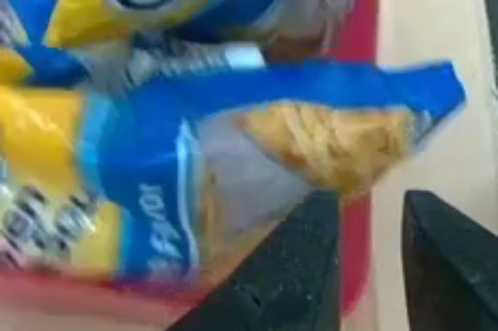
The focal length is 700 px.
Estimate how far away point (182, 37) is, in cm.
16.3
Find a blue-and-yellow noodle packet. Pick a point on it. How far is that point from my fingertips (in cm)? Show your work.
Where the fingertips would meet: at (374, 220), depth ≈ 11.0 cm
Blue-and-yellow noodle packet: at (126, 187), depth ≈ 13.5 cm
Ahead = object depth − fingertip depth = 13.5 − 11.0 = 2.5 cm
Right of the fingertips ≈ -4.5 cm
Down from the fingertips ≈ -0.2 cm
Total distance = √(ahead² + right² + down²) = √(2.5² + (-4.5)² + (-0.2)²) = 5.2 cm
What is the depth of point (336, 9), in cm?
19.0
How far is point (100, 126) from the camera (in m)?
0.134
